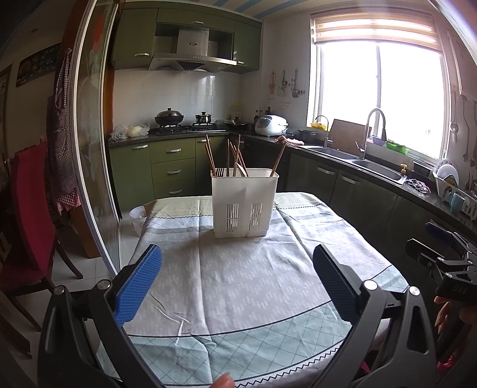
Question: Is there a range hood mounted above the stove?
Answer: Yes, there is.

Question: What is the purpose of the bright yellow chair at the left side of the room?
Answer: The chair is red, not yellow.

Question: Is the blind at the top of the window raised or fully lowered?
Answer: The blind is mostly raised, leaving most of the window uncovered.

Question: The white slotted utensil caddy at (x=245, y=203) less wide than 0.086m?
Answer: no

